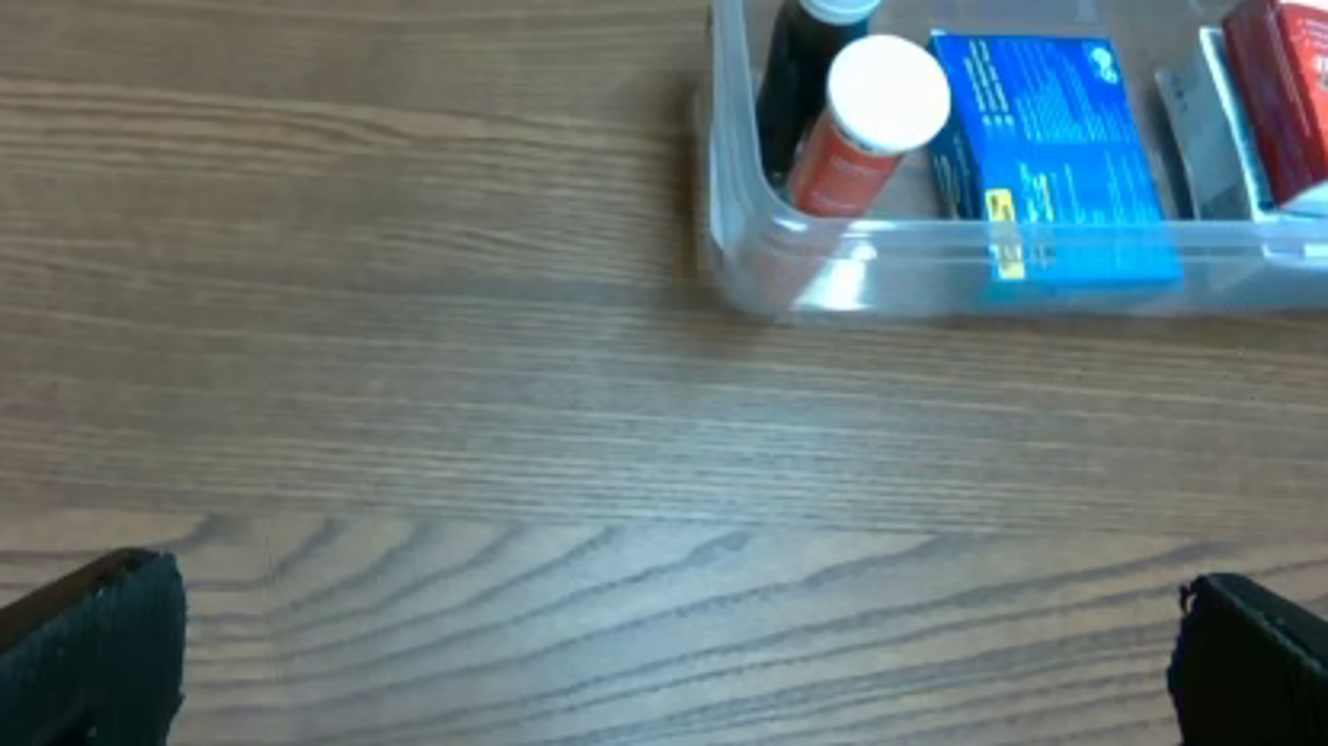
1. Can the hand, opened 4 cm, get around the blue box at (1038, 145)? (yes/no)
No
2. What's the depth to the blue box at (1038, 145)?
40.5 cm
